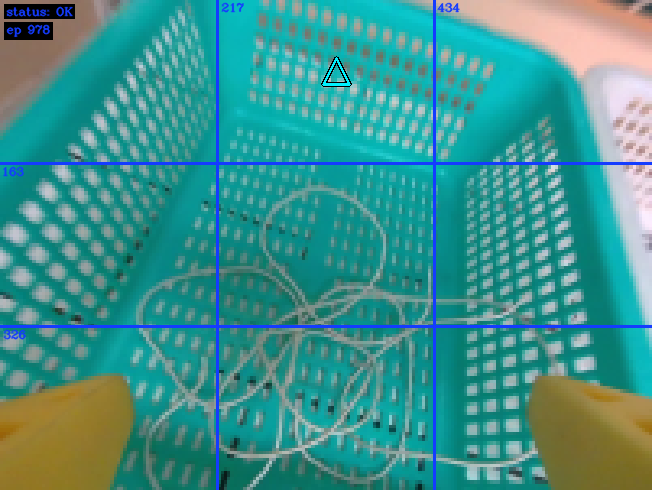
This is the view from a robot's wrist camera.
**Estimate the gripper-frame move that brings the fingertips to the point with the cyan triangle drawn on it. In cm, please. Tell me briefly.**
Looks like 0.6 centimetres right, 5.7 centimetres up and 24.8 centimetres forward.

